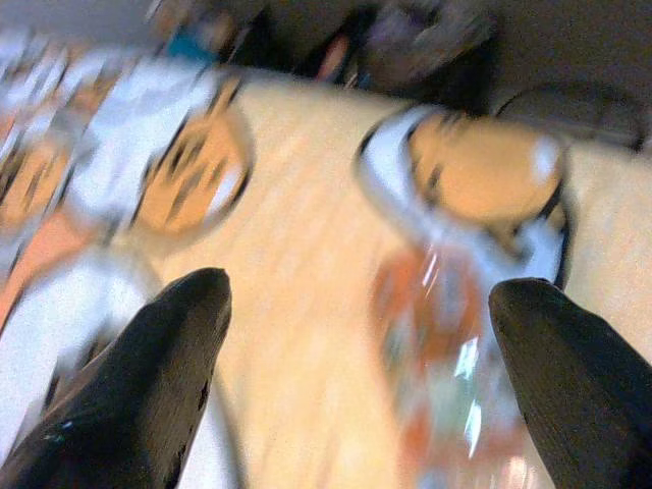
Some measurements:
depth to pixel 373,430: 0.203 meters
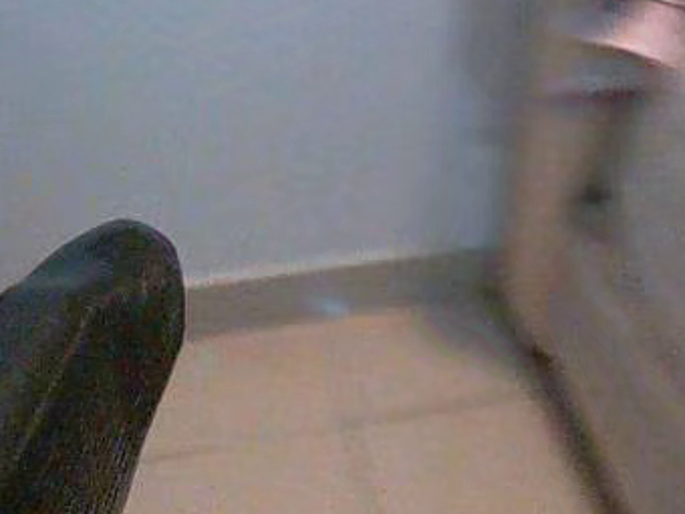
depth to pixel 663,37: 0.652 meters
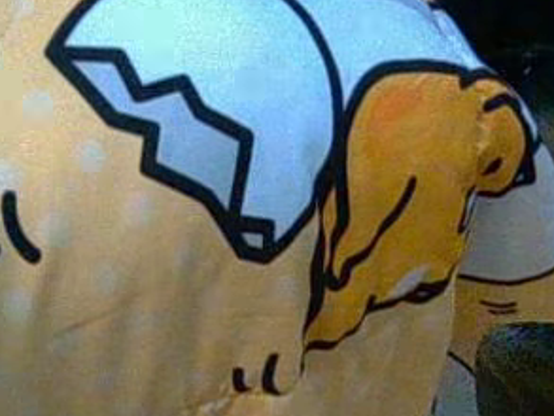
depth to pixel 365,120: 0.312 meters
